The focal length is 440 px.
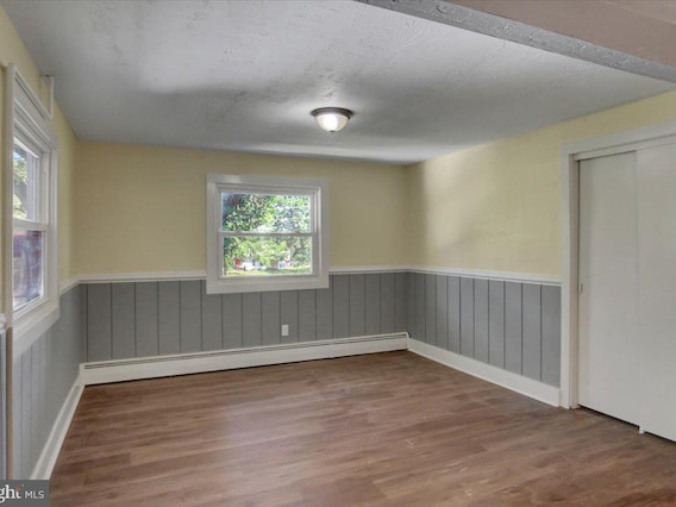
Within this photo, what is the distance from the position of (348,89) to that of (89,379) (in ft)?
11.4

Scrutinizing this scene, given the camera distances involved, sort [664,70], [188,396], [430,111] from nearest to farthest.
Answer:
[664,70] → [430,111] → [188,396]

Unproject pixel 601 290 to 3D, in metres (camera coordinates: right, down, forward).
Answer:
(1.95, 0.28, 3.23)

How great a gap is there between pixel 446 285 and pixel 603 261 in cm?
171

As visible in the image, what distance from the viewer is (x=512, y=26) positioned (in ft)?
4.27

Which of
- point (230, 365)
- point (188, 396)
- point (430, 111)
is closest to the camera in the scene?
point (430, 111)

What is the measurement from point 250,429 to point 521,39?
9.20 ft

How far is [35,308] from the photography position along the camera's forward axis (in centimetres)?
239

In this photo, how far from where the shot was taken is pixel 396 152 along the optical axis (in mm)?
4585

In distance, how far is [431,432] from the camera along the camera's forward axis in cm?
297

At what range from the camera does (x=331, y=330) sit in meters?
5.05

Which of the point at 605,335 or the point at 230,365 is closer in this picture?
the point at 605,335

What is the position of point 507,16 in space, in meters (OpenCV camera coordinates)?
(0.49, -0.68, 1.25)

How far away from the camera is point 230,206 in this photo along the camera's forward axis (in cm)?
467

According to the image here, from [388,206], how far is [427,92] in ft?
8.70

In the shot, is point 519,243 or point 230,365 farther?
point 230,365

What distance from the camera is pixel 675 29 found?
1.57 meters

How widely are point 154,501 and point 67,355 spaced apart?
1.65 m

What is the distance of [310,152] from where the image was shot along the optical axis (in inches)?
181

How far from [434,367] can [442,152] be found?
2.22m

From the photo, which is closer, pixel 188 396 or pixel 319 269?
pixel 188 396

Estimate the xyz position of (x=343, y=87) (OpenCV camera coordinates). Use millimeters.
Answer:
(34, -1004, 2678)

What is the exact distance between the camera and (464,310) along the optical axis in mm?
4426
